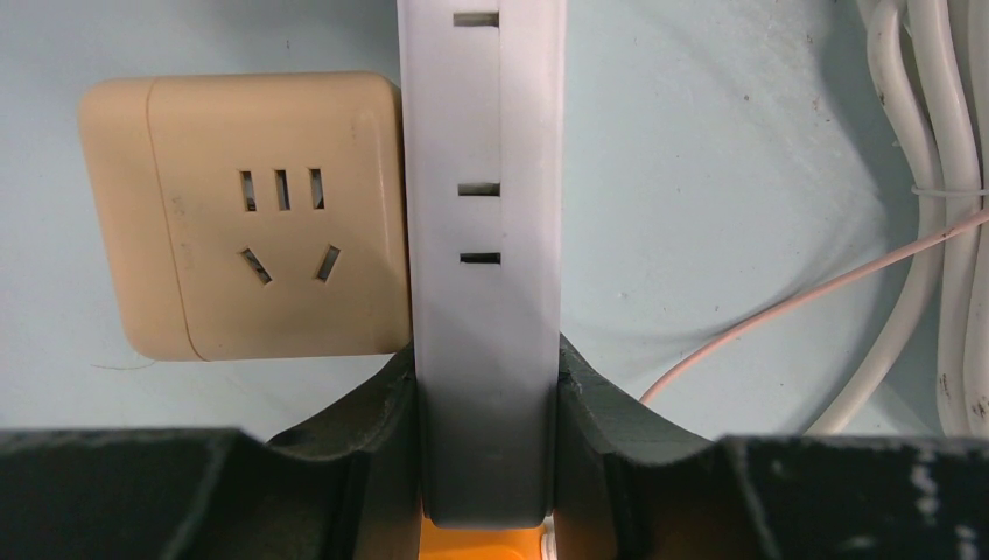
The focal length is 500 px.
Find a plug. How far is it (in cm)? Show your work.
Position in the image: (245, 163)
Opposite edges: (101, 222), (403, 209)
Span in the image = sqrt((403 - 101)^2 + (222 - 209)^2) = 302 px
Real span: about 5.7 cm
Depth = focal length * real span / span in the image = 500 * 5.7 / 302 = 9.4 cm
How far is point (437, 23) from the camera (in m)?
0.09
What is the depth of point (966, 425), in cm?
14.6
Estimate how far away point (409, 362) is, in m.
0.11
